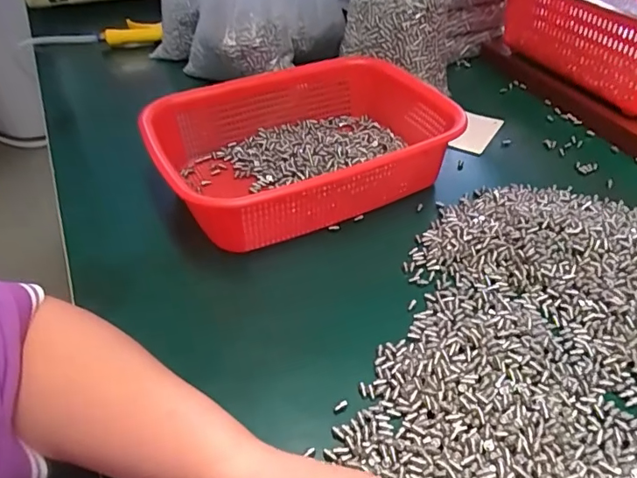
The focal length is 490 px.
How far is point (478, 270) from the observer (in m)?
0.411

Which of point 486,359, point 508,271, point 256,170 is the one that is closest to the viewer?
point 486,359

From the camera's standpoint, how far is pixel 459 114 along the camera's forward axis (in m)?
0.471

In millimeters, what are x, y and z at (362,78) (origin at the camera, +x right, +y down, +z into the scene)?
(54, -190, 589)

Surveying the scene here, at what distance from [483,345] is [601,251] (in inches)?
5.53

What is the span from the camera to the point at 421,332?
0.366m

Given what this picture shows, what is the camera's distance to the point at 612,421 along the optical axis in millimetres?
304

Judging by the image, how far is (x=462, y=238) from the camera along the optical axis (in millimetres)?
438

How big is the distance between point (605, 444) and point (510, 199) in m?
0.253

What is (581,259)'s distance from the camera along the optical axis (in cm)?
39.6

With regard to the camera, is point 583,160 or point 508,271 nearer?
point 508,271

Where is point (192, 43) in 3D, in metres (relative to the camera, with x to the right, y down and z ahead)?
(-0.181, -0.284, 0.738)

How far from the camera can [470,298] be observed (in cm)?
39.0

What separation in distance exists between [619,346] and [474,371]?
112 millimetres

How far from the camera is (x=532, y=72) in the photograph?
0.667 meters

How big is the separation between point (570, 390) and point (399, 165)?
22.9cm

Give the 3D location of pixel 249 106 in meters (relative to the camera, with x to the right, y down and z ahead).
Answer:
(-0.078, -0.152, 0.577)

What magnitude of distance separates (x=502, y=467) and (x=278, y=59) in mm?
583

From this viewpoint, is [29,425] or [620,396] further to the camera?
[620,396]

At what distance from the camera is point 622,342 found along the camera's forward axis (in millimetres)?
344

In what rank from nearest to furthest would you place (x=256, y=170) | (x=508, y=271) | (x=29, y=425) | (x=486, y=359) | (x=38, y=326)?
(x=29, y=425)
(x=38, y=326)
(x=486, y=359)
(x=508, y=271)
(x=256, y=170)

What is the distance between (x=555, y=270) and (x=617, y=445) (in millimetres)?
148

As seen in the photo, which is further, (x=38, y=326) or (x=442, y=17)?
(x=442, y=17)
